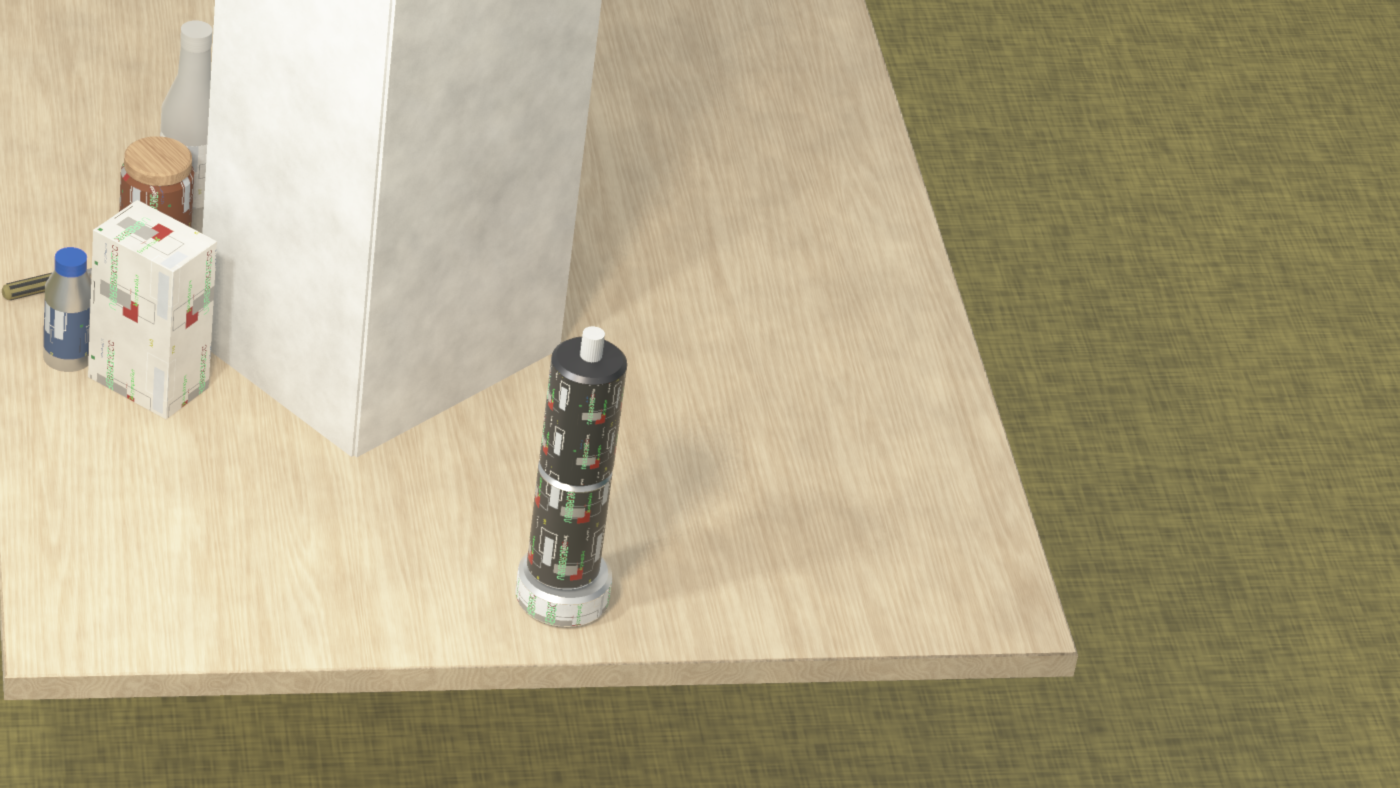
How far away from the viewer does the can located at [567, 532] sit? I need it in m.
3.88 metres
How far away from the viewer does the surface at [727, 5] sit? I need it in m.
4.75 metres
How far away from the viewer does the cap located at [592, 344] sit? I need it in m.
3.78 metres
